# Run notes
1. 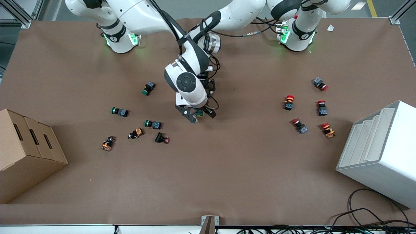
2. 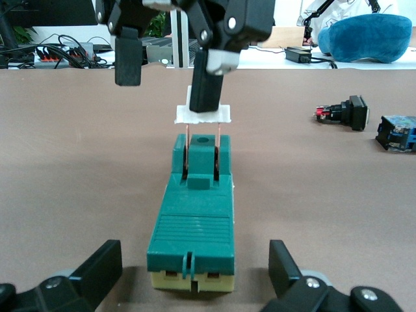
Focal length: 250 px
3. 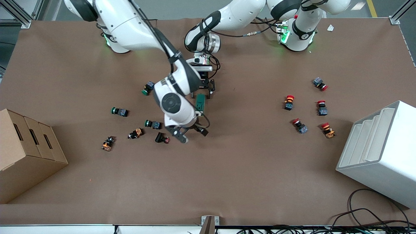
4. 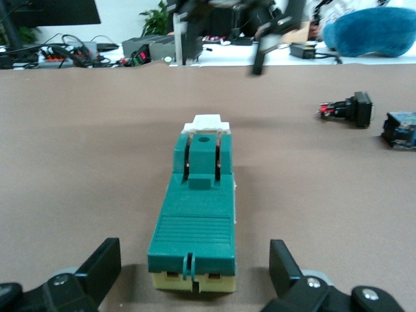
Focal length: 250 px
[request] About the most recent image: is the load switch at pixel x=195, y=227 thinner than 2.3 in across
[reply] Yes
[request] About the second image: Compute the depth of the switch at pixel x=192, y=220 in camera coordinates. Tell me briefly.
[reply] Depth: 6 in.
